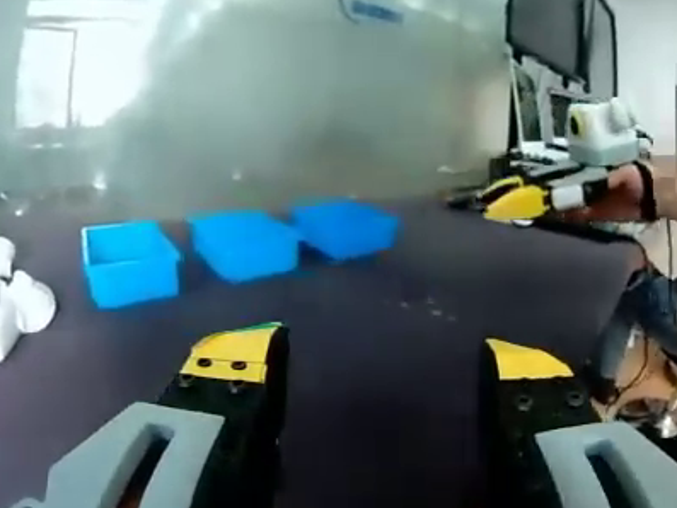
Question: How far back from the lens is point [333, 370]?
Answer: 30.3 centimeters.

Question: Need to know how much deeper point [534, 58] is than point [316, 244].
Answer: 14.8 centimeters.

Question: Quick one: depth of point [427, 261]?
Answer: 54.5 centimeters.

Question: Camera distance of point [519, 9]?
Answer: 61.4 centimeters.

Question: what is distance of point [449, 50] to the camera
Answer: 103.7 centimeters.

